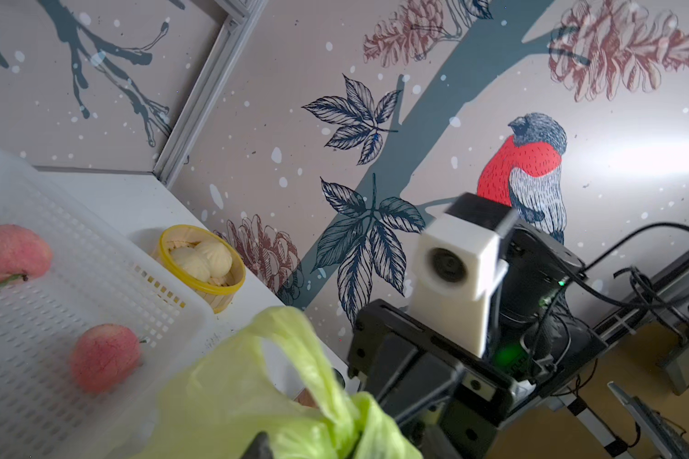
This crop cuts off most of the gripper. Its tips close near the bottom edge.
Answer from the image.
Exercise: find the lateral displacement from the fingertips to the wrinkled orange-red peach at pixel 105,356. Use inches. Roughly is fine. Use a full sentence.
To be in line with the wrinkled orange-red peach at pixel 105,356, the fingertips should slide 10 inches left.

Give the straight-line distance between the white basket at pixel 8,432 and the tool tip. Use inches. Roughly is fine. Use a full sentence.
The distance from the fingertips to the white basket at pixel 8,432 is 15 inches.

What's the approach distance from the fingertips to the wrinkled orange-red peach at pixel 105,356? Use inches. Roughly is fine. Use a full sentence.
In the gripper's forward direction, the gap from the tips to the wrinkled orange-red peach at pixel 105,356 measures 8 inches.

